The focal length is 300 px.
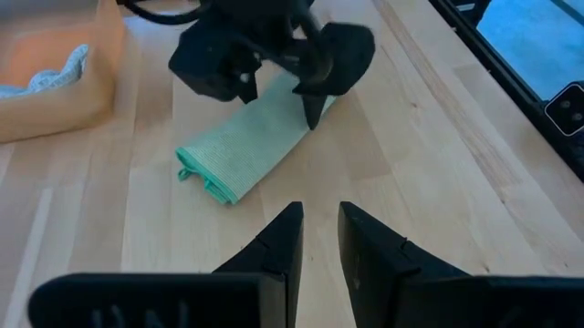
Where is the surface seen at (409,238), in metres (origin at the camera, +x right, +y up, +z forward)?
(0.110, -0.069, 0.283)

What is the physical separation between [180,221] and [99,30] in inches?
11.31

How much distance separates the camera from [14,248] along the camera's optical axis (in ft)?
0.94

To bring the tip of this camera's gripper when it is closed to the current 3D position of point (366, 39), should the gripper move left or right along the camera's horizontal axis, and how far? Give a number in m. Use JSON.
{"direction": "right", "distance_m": 0.047}

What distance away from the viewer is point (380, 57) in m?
0.42

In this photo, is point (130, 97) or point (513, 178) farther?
point (130, 97)

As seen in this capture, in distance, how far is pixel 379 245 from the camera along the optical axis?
2.77 inches

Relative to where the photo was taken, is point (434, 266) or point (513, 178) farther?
point (513, 178)

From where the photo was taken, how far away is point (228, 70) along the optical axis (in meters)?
0.22

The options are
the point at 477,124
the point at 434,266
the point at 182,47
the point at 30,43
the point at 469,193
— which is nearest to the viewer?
the point at 434,266

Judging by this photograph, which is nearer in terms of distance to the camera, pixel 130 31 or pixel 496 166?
pixel 496 166

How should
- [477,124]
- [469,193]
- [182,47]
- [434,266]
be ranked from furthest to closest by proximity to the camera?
[477,124] > [469,193] > [182,47] > [434,266]

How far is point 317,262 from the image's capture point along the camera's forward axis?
27.2 centimetres

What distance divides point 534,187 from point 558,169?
0.04 m

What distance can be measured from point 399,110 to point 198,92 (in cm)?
24.6

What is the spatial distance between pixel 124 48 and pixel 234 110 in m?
0.23

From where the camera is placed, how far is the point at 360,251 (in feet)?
0.26

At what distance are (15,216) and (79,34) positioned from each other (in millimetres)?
318

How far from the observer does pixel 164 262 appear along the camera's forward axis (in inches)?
10.84

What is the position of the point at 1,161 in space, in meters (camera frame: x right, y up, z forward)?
(-0.345, 0.006, 0.345)

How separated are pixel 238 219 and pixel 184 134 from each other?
0.13m

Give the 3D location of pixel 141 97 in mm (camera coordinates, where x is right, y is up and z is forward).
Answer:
(-205, 94, 395)

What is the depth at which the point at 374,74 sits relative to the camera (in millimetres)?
406

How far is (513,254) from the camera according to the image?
0.27 m

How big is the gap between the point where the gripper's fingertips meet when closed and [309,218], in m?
0.19

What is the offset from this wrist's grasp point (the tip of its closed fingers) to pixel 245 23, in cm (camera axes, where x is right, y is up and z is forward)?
(-4.8, 12.9, 11.5)

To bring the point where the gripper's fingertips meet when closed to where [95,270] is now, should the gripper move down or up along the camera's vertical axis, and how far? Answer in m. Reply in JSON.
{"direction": "down", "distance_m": 0.077}
